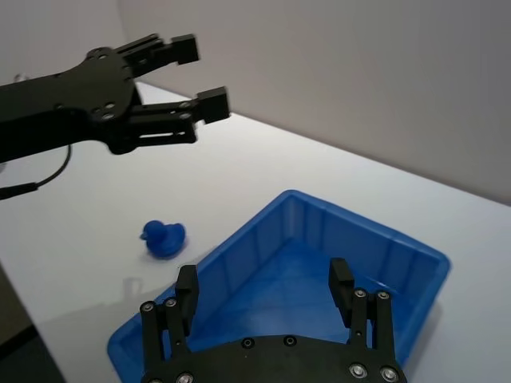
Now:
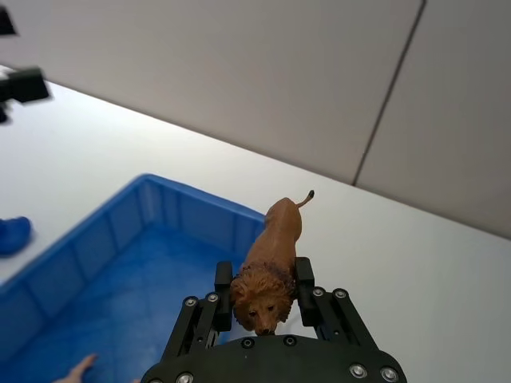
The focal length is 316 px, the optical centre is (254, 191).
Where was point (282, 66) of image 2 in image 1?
[444, 71]
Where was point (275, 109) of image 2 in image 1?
[430, 121]
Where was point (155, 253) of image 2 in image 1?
[295, 272]
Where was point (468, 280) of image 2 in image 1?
out of view
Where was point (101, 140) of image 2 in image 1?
[242, 154]
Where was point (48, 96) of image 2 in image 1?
[228, 115]
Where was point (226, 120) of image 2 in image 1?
[368, 133]
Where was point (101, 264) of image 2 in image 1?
[244, 277]
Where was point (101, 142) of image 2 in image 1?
[242, 156]
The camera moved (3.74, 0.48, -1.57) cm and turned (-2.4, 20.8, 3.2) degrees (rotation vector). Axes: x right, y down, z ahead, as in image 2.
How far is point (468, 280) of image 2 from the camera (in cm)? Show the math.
Match in image 1: out of view, so can't triangulate
Depth by eye ~ 39.2 cm
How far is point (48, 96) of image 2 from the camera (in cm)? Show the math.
Match in image 1: (228, 115)
Lens distortion: small
Without the rotation = (228, 115) rotated by (2.4, -20.8, -3.2) degrees = (97, 97)
Disparity in x = 97 - 48 = 49 px
Pixels from centre = 97 - 254 = -157 px
Depth = (focal length * move right - pixels from centre * move ahead) / disparity = (316 * 3.74 - (-157) * (-1.57)) / 49 = (1181.84 - 246.49) / 49 = 935.35 / 49 = 19.1 cm
